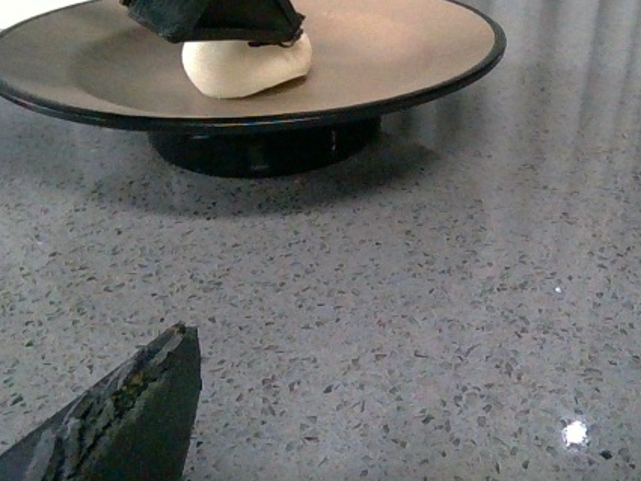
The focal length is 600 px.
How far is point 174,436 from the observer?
97 mm

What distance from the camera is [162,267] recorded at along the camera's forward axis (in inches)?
8.01

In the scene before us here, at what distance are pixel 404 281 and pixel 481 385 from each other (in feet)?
0.15

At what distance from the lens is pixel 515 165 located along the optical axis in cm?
25.5

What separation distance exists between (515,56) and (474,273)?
0.809 ft

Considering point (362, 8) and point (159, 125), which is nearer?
point (159, 125)

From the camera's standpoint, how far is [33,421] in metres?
0.15

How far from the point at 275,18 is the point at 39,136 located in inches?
5.16

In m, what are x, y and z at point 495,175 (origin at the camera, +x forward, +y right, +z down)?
(0.247, 0.074, -0.027)

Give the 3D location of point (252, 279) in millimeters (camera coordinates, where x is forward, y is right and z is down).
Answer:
(195, -21, 12)

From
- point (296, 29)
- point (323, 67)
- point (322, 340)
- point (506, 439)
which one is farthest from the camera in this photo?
point (323, 67)

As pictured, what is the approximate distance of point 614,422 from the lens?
13.9 cm

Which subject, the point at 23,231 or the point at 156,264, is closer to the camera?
the point at 156,264

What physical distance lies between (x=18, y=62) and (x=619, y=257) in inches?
9.71

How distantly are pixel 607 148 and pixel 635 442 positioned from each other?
0.557 ft

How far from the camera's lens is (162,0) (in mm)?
226

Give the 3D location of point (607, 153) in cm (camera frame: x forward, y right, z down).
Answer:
(26.1, 13.1, -4.0)

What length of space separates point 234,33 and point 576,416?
191 millimetres

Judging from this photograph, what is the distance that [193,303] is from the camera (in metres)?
0.19

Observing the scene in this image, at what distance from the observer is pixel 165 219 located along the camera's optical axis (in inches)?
9.05

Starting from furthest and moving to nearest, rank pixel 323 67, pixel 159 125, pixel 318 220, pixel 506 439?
pixel 323 67, pixel 318 220, pixel 159 125, pixel 506 439

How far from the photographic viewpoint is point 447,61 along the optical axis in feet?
0.86

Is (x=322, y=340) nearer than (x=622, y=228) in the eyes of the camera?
Yes
